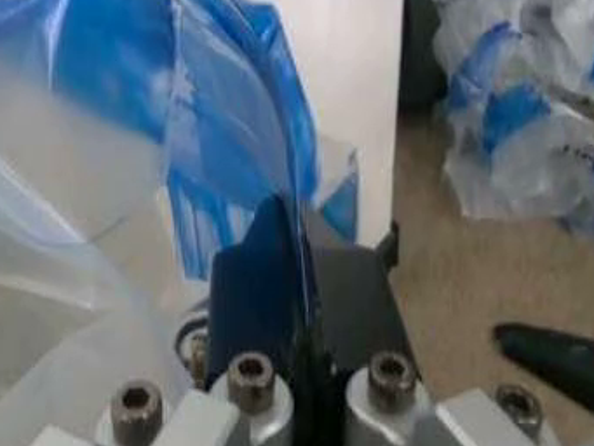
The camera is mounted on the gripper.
(1) How far is pixel [265, 392] from pixel [260, 244]? Give it in inches.
Solution: Approximately 1.6 inches
(2) What's the depth of pixel [260, 244] in this frame? Give it in inches.
Solution: Approximately 5.0 inches
(3) Determine the distance from pixel [519, 211] to pixel [558, 4]. Give it in inches.
Solution: Approximately 9.4 inches
(4) What is the distance between the camera and pixel [586, 13]? Give it in inches.
Solution: Approximately 33.8 inches
(5) How much farther than pixel [349, 61] is pixel [519, 211] from the camera? Give it in inches.
Solution: Approximately 11.3 inches
(6) What distance separates pixel [586, 13] from pixel [349, 61]? Give it in inches.
Solution: Approximately 18.5 inches
(7) i need the depth for pixel [265, 392]
Give it in inches.
Solution: Approximately 3.6 inches
